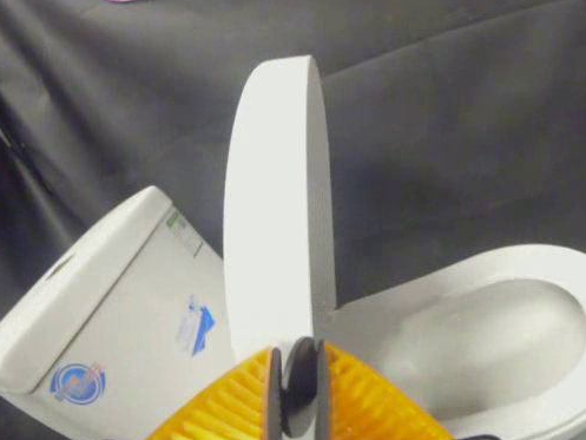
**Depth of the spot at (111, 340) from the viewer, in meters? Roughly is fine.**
0.30

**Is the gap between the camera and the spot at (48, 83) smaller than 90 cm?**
yes

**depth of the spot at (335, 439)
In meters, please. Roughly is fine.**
0.08

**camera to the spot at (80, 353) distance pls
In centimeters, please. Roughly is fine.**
26

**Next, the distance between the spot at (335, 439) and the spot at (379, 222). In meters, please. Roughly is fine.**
0.71

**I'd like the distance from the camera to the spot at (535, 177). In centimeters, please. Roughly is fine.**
68

